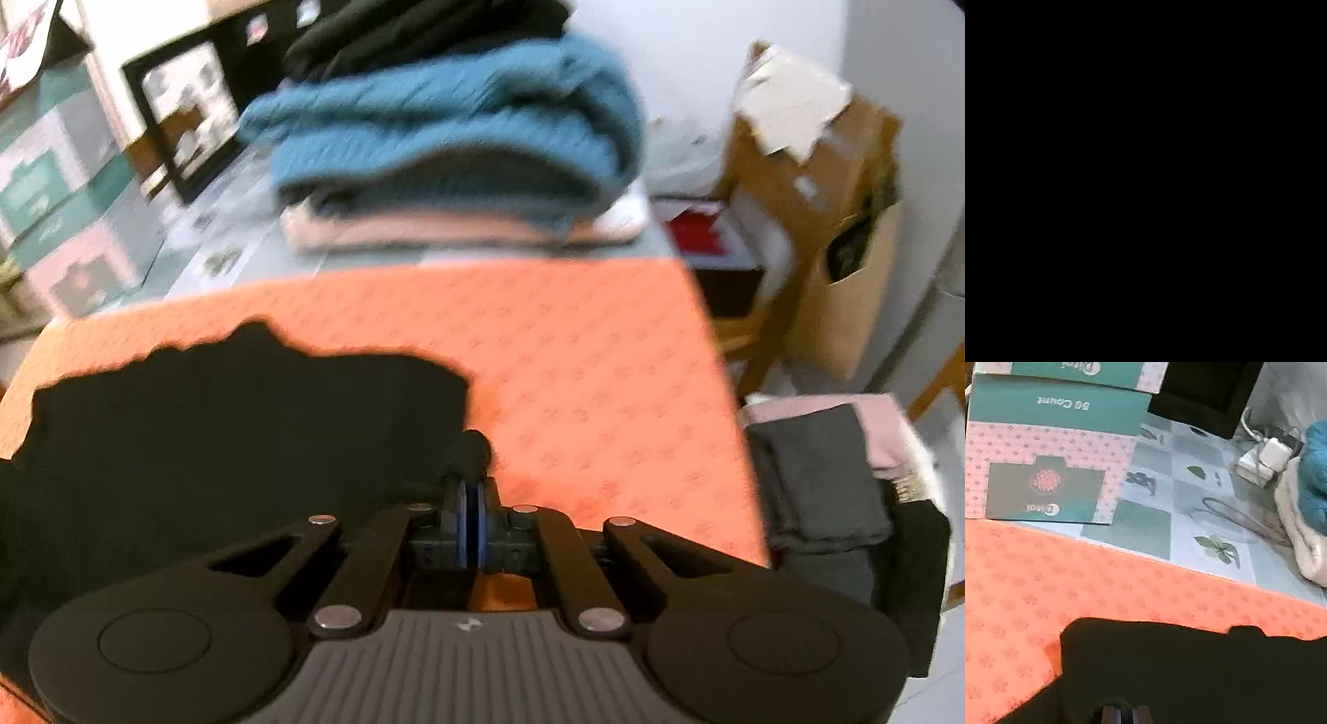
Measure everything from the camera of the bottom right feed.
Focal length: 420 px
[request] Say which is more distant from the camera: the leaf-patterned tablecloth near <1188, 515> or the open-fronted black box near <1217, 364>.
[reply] The open-fronted black box.
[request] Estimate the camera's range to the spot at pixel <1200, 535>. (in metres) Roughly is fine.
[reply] Roughly 0.50 m.
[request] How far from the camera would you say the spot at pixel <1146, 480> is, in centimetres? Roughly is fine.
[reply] Roughly 57 cm.
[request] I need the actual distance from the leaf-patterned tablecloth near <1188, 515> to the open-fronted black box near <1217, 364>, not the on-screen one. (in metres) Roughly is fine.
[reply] Roughly 0.42 m.
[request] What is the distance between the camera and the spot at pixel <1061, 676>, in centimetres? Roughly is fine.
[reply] Roughly 26 cm.
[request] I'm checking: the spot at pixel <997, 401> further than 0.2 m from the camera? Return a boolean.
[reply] True
